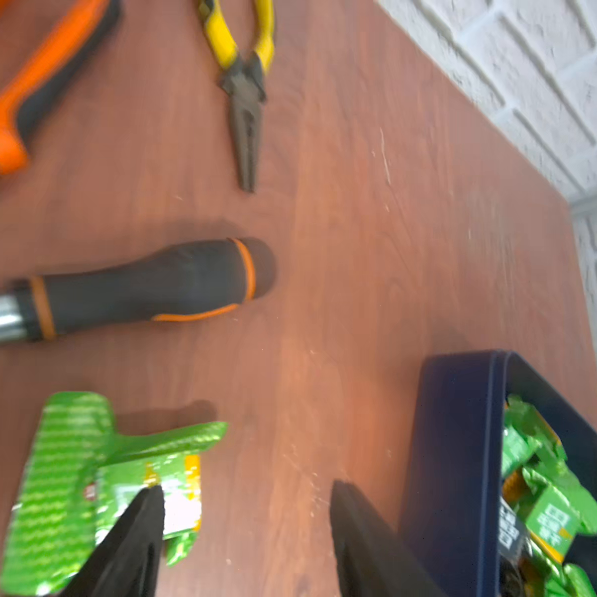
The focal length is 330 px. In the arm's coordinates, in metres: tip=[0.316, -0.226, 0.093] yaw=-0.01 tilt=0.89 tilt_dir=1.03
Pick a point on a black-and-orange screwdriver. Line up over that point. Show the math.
Black-and-orange screwdriver: pixel (142, 290)
Spot straight below the gripper: (178, 466)
Gap right in the picture ≈ -0.024 m
Gap up in the picture ≈ 0.068 m
Picture right, in the arm's axes = (cos(yaw), sin(yaw)) = (cos(-0.01), sin(-0.01)) = (1.000, -0.010)
Picture up, in the arm's axes = (-sin(yaw), cos(yaw)) = (0.010, 1.000)
Move = gap right × picture right + gap up × picture up = -0.024 × (1.000, -0.010) + 0.068 × (0.010, 1.000) = (-0.023, 0.068) m
Target = tip + move = (0.316, -0.226) + (-0.023, 0.068) = (0.293, -0.158) m
Length of the move = √((-0.023)² + 0.068²) = 0.072 m
Lined up before the move (within 0.02 m)? 0.072 ≥ 0.02, so no
